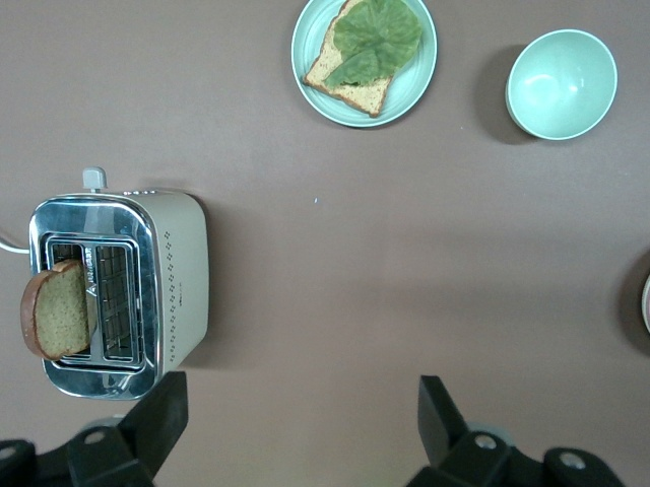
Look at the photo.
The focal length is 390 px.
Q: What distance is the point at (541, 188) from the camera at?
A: 57.5 centimeters from the camera.
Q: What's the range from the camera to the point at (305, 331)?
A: It's about 63.4 centimeters away.
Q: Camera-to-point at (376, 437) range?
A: Close to 65.8 centimeters.
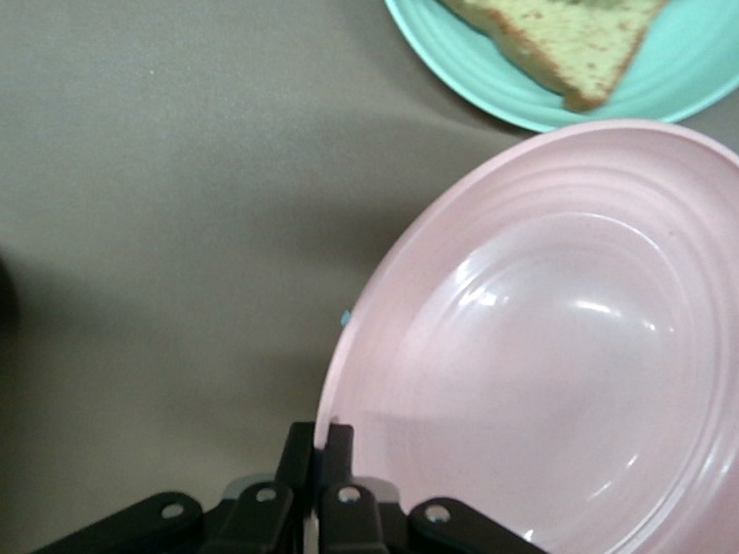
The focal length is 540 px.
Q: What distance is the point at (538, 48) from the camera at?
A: 22.6 centimeters from the camera.
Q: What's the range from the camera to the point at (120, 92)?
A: It's about 24.6 centimeters away.
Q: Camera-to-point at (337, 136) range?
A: Close to 25.5 centimeters.
